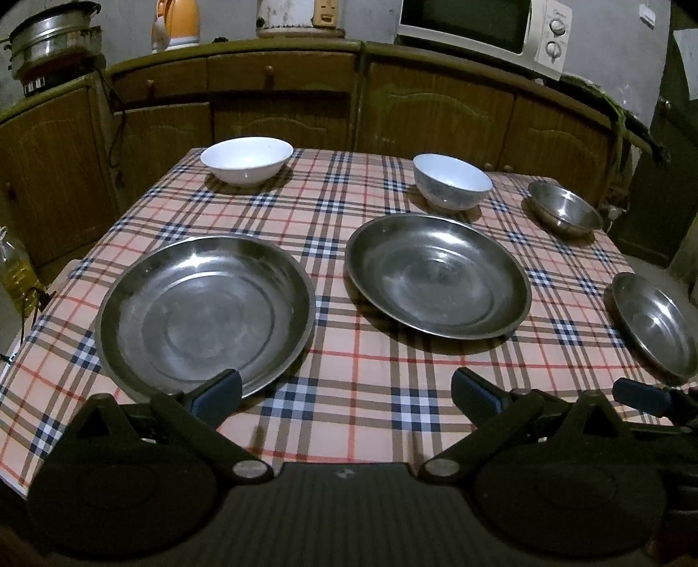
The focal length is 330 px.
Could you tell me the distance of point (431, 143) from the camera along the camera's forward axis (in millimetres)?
748

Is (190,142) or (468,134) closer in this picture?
(468,134)

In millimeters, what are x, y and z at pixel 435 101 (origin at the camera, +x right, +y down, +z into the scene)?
(214, -479, 672)

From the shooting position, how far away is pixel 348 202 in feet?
1.59

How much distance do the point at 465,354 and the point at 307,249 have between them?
0.22 metres

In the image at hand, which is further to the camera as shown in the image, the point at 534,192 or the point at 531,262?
the point at 534,192

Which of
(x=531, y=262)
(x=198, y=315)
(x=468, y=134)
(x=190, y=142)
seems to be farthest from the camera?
(x=190, y=142)

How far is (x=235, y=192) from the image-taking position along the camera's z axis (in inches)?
18.90

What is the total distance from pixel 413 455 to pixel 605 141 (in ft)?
3.22

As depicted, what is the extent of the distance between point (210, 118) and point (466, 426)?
90.5cm

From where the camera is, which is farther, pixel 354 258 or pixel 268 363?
pixel 354 258

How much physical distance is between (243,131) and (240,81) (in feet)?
0.49

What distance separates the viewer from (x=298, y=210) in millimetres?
456

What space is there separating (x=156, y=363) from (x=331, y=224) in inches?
11.29

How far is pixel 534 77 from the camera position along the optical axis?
64.8 centimetres

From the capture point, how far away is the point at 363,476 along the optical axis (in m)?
0.06

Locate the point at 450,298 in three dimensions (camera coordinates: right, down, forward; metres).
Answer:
(0.115, 0.001, 0.355)

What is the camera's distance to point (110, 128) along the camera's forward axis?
72.7 cm

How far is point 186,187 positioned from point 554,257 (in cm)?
62.4

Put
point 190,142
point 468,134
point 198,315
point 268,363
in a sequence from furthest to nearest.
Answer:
1. point 190,142
2. point 468,134
3. point 198,315
4. point 268,363

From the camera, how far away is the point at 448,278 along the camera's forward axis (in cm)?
37.7

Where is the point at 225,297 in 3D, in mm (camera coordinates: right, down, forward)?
(-128, 0, 324)

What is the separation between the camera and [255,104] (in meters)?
0.71
